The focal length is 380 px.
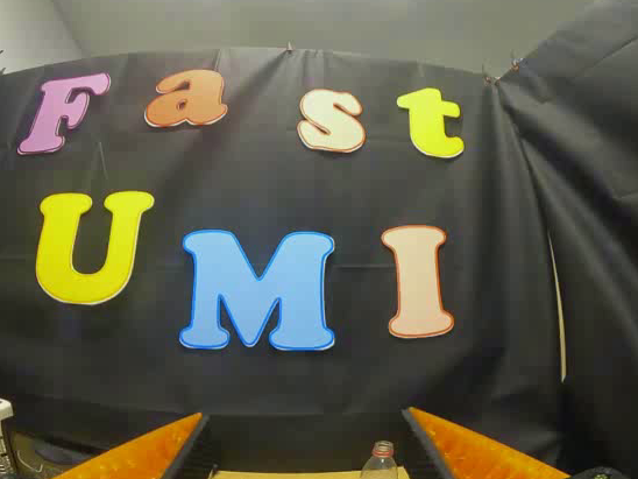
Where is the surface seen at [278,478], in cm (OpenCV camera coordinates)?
(-8.2, 59.3, 65.8)

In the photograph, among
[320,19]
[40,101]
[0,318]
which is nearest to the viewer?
[0,318]

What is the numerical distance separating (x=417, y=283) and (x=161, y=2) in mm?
2281

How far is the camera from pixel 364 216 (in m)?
0.875

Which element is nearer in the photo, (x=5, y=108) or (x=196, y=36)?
(x=5, y=108)

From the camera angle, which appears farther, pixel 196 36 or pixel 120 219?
pixel 196 36

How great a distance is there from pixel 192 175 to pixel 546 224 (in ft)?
3.098

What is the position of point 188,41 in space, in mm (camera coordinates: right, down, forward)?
(-830, -1493, 2014)

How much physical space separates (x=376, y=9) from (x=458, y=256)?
1.838 m

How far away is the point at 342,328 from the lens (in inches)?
31.01

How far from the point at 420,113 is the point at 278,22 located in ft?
4.930

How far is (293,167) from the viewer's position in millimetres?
891

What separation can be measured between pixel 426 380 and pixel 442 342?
0.108m

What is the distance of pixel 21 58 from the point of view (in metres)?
1.389

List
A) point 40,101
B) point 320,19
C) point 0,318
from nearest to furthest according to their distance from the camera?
point 0,318, point 40,101, point 320,19

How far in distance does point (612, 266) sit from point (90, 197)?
1.294 meters

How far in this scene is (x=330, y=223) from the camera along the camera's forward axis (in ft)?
2.808

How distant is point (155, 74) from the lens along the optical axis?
0.955 metres

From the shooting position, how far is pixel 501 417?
2.450ft

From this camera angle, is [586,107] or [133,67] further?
[133,67]

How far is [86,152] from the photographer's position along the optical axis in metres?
0.840

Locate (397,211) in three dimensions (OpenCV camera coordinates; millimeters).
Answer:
(192, -78, 892)

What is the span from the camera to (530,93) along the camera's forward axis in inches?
37.77
